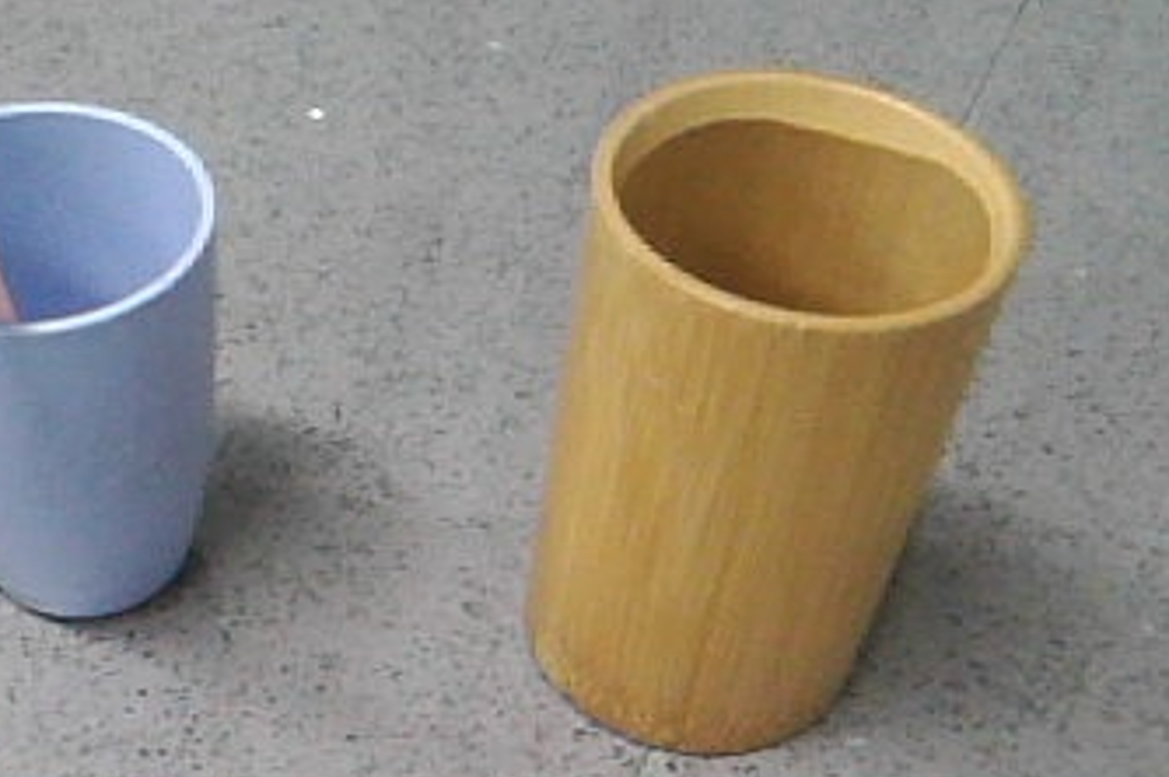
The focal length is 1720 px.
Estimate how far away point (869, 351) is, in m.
0.308
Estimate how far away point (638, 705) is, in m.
0.395
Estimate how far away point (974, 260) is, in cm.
33.8
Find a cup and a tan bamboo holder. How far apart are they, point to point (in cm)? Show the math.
Cup: at (61, 428), depth ≈ 36.2 cm
Tan bamboo holder: at (803, 257), depth ≈ 37.9 cm
Difference across the image ≈ 16.5 cm
Depth difference = 37.9 − 36.2 = 1.7 cm
Total distance = √(difference across the image² + depth difference²) = √(16.5² + 1.7²) = 16.6 cm
